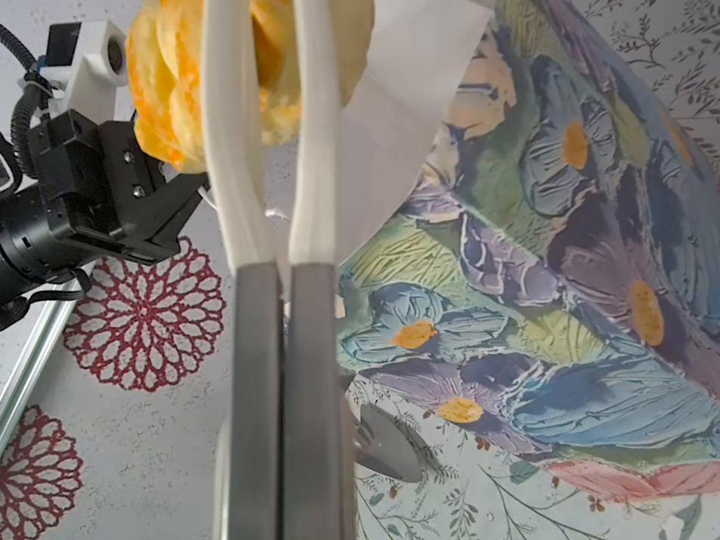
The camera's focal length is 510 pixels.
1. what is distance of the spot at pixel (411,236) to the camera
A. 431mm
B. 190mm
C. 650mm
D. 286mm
B.
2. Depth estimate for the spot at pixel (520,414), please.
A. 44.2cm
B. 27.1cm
B.
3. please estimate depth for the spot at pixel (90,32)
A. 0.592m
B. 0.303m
B.
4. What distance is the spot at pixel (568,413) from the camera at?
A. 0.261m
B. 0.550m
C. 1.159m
A.
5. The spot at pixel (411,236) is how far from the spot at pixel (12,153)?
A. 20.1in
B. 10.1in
B.
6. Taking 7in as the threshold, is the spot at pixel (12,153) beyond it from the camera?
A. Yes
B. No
A.
